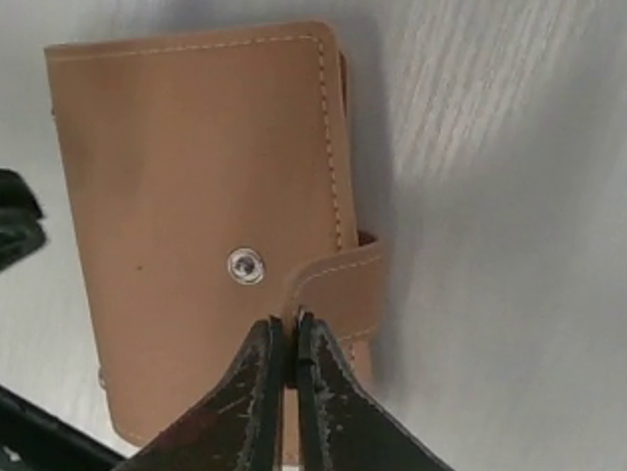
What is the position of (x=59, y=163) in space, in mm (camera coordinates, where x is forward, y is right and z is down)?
(216, -70, -20)

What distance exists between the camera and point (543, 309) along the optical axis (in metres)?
0.174

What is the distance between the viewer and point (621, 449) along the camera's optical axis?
0.177 metres

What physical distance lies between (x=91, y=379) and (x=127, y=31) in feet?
0.346

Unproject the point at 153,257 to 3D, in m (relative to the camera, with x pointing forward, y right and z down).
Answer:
(0.190, -0.039, 0.005)

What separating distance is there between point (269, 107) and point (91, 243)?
0.207 feet

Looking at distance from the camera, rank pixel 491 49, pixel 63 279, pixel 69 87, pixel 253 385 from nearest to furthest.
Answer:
1. pixel 253 385
2. pixel 491 49
3. pixel 69 87
4. pixel 63 279

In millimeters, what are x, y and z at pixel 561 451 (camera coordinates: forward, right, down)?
(183, 58, 50)

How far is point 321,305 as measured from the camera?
0.537 ft

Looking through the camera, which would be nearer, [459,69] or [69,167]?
[459,69]

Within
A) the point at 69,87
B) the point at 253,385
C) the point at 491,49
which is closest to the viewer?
the point at 253,385

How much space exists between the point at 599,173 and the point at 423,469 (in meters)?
0.100

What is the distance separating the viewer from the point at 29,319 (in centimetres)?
23.9

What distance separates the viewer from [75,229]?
0.201 meters

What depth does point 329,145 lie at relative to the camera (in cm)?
16.6

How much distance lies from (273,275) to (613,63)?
8.5 centimetres

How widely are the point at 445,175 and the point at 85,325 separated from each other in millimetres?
119

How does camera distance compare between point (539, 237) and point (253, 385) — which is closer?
point (253, 385)

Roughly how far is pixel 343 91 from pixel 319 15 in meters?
0.019

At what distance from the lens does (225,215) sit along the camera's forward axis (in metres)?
0.178

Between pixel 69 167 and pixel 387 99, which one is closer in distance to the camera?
pixel 387 99

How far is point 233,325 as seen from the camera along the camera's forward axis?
0.188 m

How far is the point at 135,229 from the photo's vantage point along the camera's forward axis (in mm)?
189
